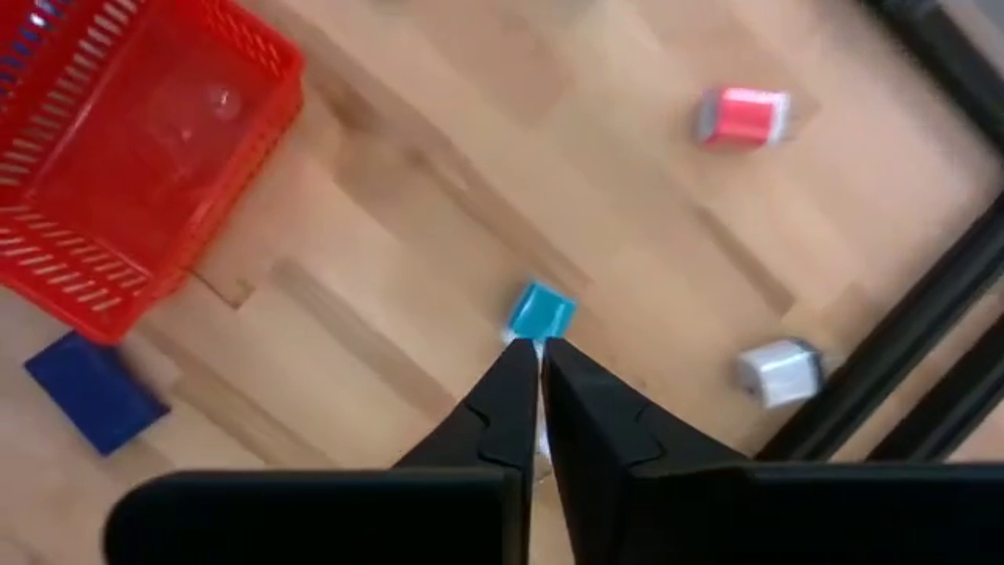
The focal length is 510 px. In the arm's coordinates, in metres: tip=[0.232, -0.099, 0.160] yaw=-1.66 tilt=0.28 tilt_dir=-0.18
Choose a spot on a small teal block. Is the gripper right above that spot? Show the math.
Small teal block: pixel (540, 311)
Going straight down, the gripper lands at: (510, 282)
Error right in the picture ≈ 0.015 m
Error up in the picture ≈ -0.015 m
Picture right, in the arm's axes = (cos(yaw), sin(yaw)) = (cos(-1.66), sin(-1.66)) = (-0.089, -0.996)
Picture up, in the arm's axes = (-sin(yaw), cos(yaw)) = (0.996, -0.089)
Move = error right * picture right + error up * picture up = 0.015 * (-0.089, -0.996) + (-0.015) * (0.996, -0.089) = (-0.016, -0.014) m
New position = tip + move = (0.232, -0.099) + (-0.016, -0.014) = (0.216, -0.113) m
Length of the move = sqrt((-0.016)^2 + (-0.014)^2) = 0.021 m
Lined up (within 0.02 m)? 0.021 >= 0.02, so no
